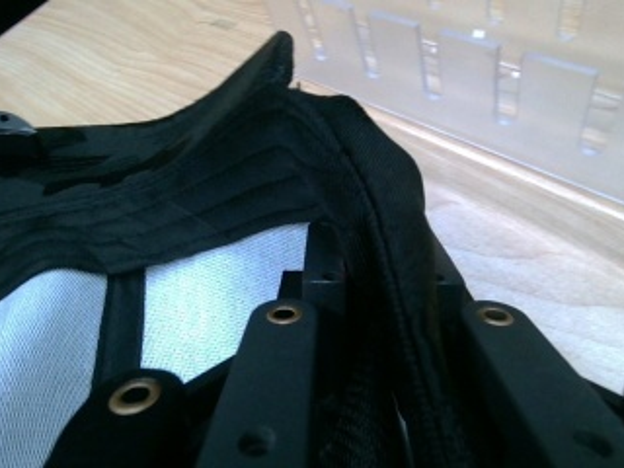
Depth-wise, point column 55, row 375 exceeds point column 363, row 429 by 113 mm.
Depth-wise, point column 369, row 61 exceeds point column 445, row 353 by 150 mm.
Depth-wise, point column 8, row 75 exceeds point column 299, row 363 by 326 mm.
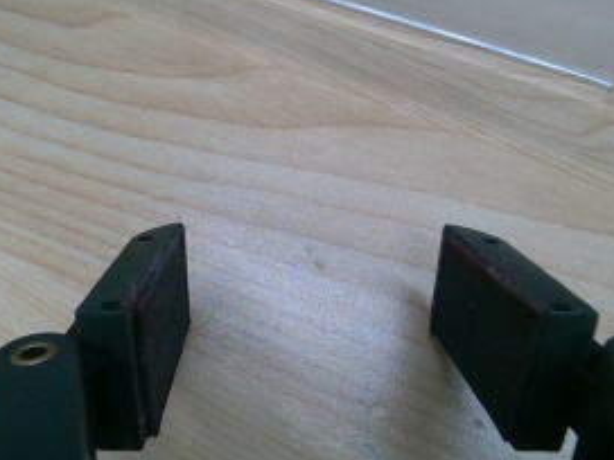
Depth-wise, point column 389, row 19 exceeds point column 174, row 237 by 75 mm.
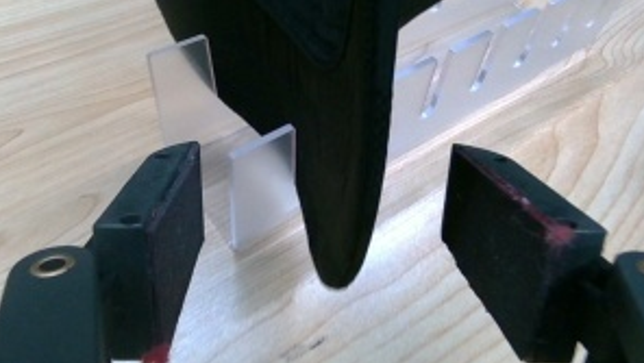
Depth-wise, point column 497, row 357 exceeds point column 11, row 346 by 221 mm.
